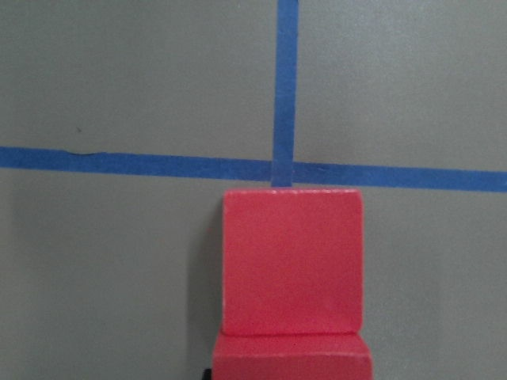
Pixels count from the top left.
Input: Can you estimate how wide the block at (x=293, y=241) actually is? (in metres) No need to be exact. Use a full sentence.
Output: The width of the block at (x=293, y=241) is 0.05 meters.
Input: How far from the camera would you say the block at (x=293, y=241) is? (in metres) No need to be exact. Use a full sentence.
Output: From where the picture was taken, the block at (x=293, y=241) is about 0.14 meters away.
